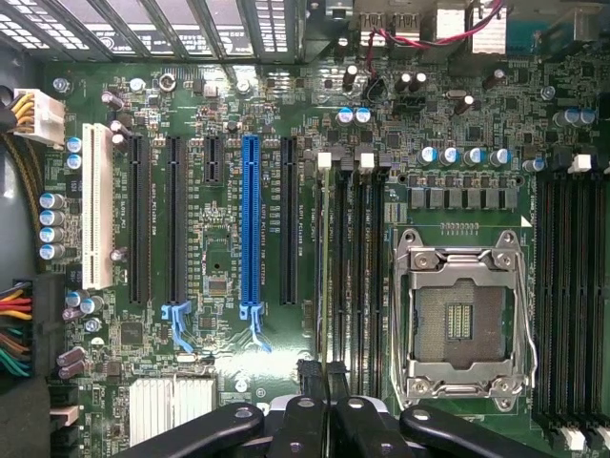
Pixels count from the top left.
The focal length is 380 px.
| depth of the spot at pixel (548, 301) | 0.210 meters |
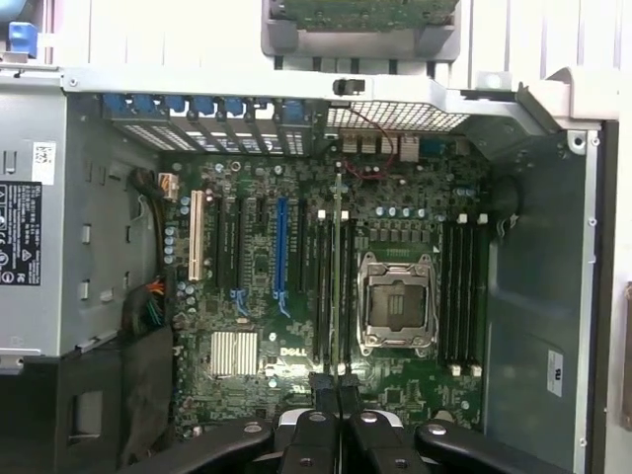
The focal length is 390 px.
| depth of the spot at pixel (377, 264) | 0.383 meters |
